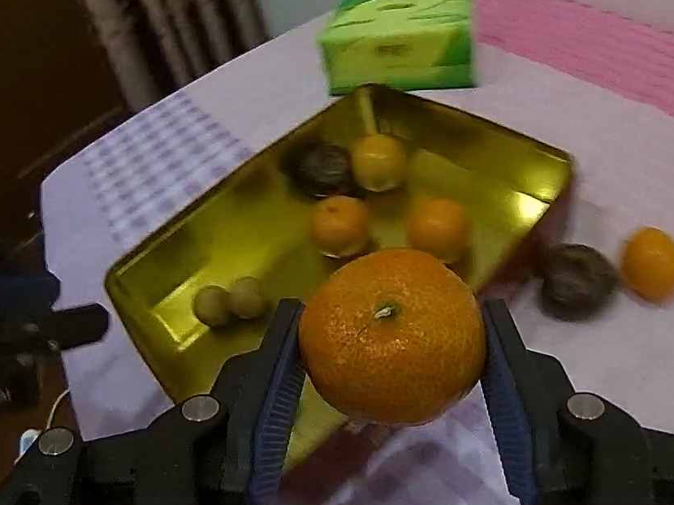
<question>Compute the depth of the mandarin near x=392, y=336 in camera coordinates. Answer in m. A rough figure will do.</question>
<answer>0.09 m, roughly.</answer>
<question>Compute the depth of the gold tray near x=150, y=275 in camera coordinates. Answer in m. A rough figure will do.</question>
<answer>0.29 m, roughly.</answer>
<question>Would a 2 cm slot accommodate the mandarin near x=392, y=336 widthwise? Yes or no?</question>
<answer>no</answer>
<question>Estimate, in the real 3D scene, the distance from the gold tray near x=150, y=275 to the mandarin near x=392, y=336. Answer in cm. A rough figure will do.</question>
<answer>Best guess: 25 cm.</answer>
